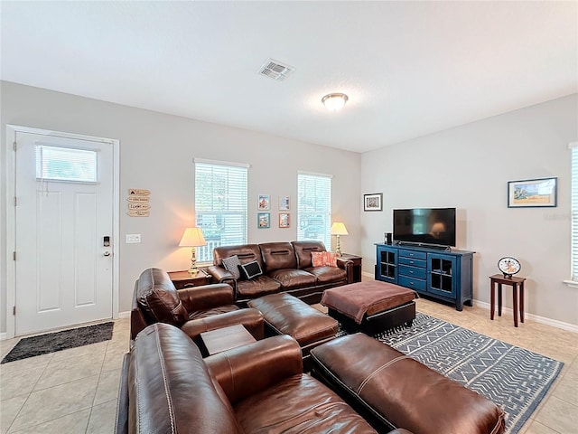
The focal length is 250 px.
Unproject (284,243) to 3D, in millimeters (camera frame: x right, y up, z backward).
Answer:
(-89, -476, -4535)

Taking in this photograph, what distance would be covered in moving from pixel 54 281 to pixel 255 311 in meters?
2.73

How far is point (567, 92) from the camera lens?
3.10 meters

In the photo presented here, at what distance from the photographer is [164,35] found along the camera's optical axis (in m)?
2.14

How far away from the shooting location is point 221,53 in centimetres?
238

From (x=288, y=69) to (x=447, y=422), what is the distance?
2.96 metres

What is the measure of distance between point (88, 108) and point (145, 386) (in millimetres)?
3824

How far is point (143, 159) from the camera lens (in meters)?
3.65

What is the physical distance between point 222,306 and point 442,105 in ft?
12.6

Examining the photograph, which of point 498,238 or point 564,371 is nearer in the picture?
point 564,371

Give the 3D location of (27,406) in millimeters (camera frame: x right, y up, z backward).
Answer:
(-1984, -1435, -1924)

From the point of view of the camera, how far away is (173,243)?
12.8ft

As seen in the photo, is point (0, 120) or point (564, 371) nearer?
point (564, 371)

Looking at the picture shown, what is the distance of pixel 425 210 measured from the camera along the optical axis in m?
4.45

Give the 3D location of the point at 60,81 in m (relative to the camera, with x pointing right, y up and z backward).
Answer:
(-2.62, 1.55, -2.91)

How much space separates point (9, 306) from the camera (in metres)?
2.93

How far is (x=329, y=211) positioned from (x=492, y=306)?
3.16 m

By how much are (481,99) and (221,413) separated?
4.26 metres

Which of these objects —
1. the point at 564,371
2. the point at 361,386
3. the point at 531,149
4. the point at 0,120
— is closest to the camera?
the point at 361,386

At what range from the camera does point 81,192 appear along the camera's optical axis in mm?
3260

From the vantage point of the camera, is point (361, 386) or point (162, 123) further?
point (162, 123)

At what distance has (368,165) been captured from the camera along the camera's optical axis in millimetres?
5883

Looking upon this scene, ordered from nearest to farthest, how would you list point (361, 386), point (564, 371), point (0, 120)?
1. point (361, 386)
2. point (564, 371)
3. point (0, 120)
